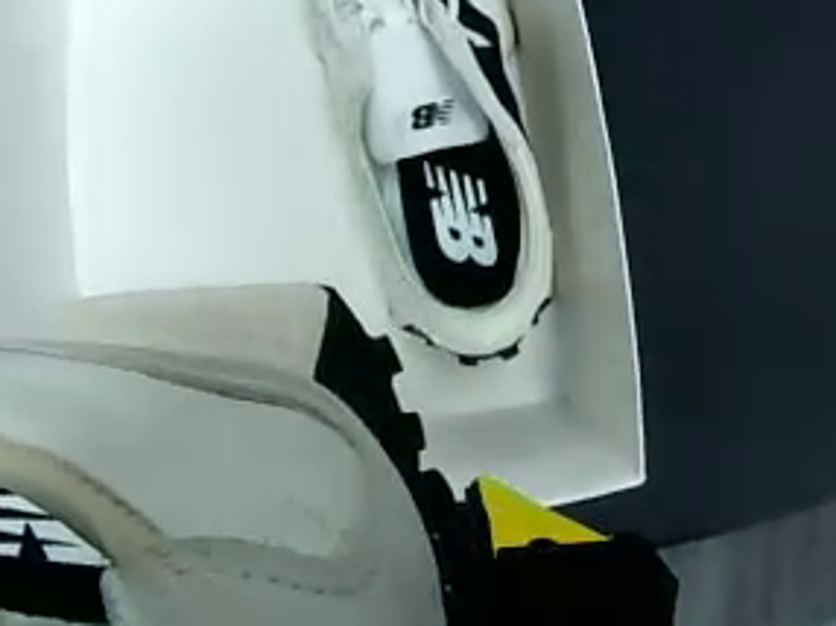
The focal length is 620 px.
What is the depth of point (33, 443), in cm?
5.9
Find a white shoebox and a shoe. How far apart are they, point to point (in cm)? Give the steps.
White shoebox: pixel (130, 130), depth ≈ 36.4 cm
Shoe: pixel (416, 42), depth ≈ 28.4 cm
Offset across the image ≈ 18.8 cm
Depth offset = 36.4 − 28.4 = 8.0 cm
Total distance = √(offset across the image² + depth offset²) = √(18.8² + 8.0²) = 20.4 cm
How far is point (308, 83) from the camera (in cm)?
36.5
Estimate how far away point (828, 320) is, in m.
0.36
